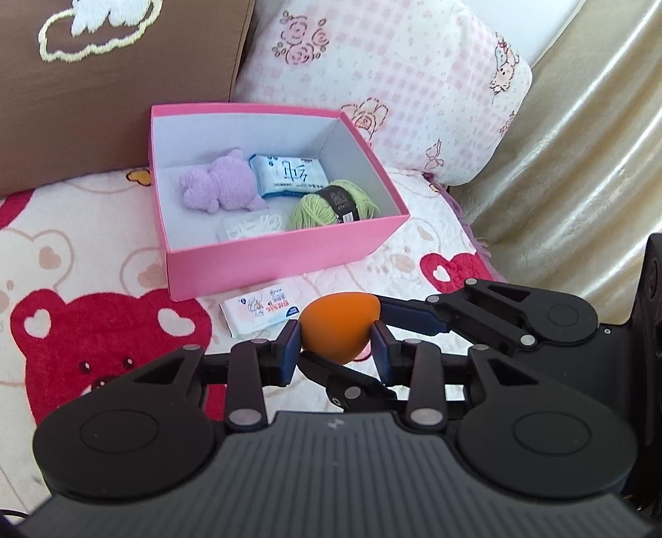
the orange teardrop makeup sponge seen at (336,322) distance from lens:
0.151 metres
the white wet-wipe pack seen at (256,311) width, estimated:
0.042 metres
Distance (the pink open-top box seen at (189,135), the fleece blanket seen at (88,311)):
0.249 metres
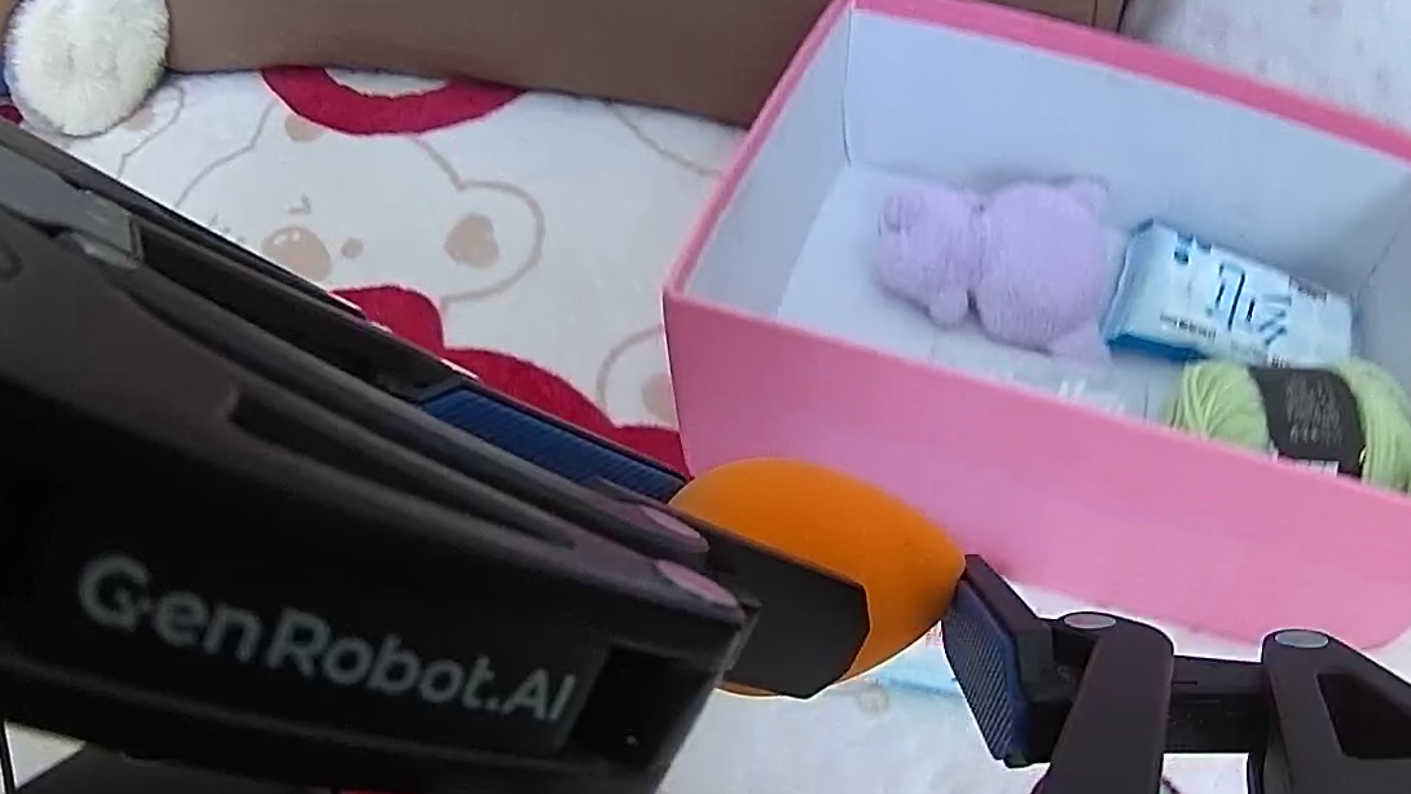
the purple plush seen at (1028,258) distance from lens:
0.397 metres
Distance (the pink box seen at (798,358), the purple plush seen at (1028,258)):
0.153 metres
